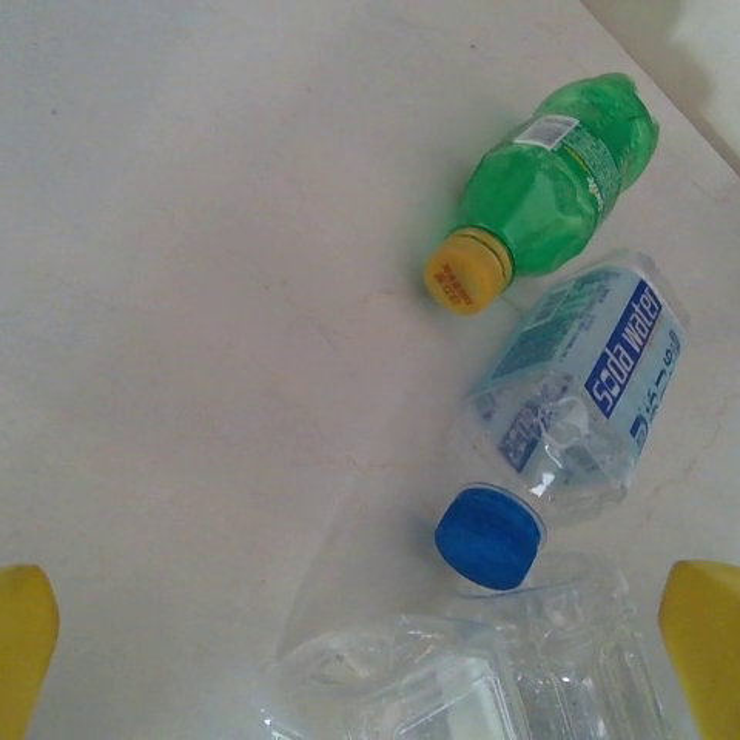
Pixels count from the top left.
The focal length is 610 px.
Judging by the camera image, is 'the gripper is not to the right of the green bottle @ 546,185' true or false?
True.
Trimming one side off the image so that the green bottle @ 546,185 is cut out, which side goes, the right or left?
Right.
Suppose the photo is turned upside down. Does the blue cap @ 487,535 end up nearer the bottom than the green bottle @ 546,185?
No.
